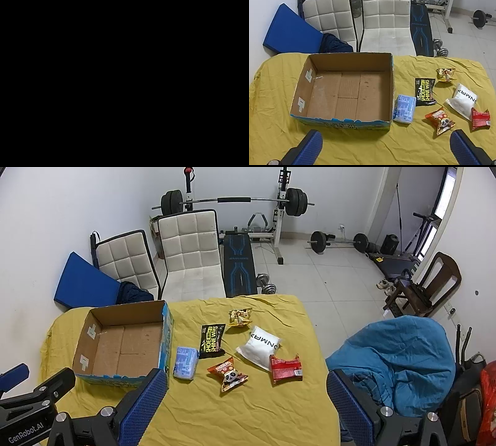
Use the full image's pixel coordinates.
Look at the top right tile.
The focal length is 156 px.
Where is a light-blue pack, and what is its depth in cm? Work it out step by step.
Location: (404, 108)
Edges: (402, 123), (406, 95)
Apparent span = √((406 − 402)² + (123 − 95)²) = 28 px
Physical span ≈ 10.2 cm
Depth = focal length × physical span / apparent span = 156 × 10.2 / 28 = 56.8 cm
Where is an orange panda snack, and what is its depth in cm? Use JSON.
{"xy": [440, 120], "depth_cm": 51.2}
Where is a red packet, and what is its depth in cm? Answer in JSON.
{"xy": [480, 118], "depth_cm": 51.1}
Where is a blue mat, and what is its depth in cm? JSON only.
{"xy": [290, 34], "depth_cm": 84.7}
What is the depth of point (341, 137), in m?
0.523
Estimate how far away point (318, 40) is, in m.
1.101
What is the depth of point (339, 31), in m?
1.191
